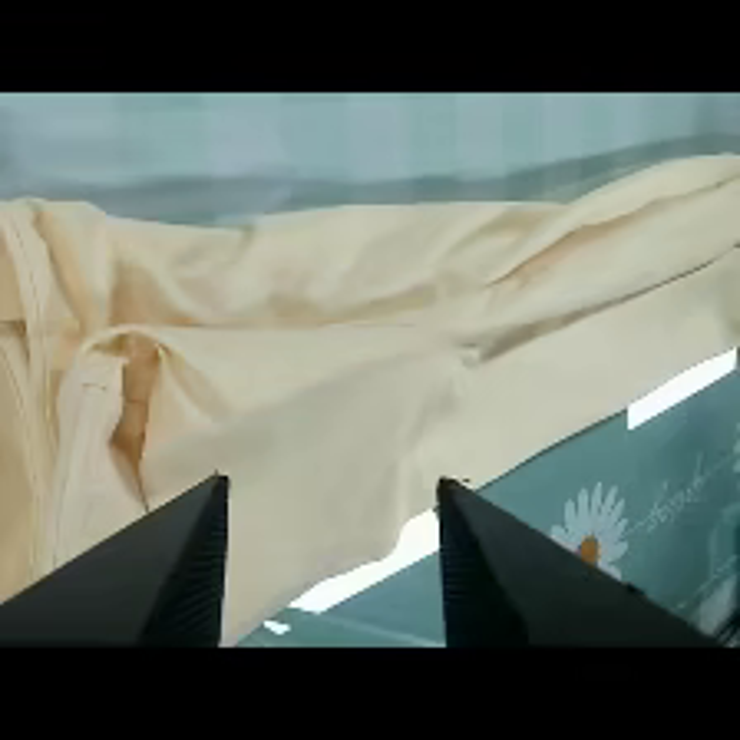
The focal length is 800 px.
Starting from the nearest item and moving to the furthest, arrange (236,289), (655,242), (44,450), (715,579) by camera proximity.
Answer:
(44,450) → (236,289) → (655,242) → (715,579)

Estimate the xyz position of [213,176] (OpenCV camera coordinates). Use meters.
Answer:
(-0.054, -0.085, 0.329)

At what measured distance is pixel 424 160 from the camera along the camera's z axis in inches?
16.09

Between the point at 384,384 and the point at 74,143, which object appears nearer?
the point at 74,143

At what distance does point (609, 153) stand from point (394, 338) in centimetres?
23.2

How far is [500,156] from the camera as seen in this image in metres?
0.448

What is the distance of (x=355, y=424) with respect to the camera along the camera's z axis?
39.0 centimetres

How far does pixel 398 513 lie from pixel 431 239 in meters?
0.147

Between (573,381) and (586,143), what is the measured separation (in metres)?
0.153

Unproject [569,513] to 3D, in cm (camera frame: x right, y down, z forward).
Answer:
(15.7, 9.1, 55.2)

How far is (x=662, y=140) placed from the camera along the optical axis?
0.563 m

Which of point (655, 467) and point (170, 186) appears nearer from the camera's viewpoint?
point (170, 186)

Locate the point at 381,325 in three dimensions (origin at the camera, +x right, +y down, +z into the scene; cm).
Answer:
(1.8, -2.8, 39.4)

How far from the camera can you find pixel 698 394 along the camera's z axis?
0.660 meters

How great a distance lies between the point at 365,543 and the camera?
0.410m

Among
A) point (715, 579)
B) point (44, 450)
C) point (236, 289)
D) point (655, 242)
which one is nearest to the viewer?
point (44, 450)

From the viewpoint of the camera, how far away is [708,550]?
28.25 inches

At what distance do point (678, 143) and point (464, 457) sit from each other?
0.301m

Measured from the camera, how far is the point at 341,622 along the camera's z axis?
1.362 ft

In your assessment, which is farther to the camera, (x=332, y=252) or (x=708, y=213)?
(x=708, y=213)

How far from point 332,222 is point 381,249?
0.114 feet

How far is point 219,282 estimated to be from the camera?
0.332 metres

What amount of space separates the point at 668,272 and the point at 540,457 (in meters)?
0.190
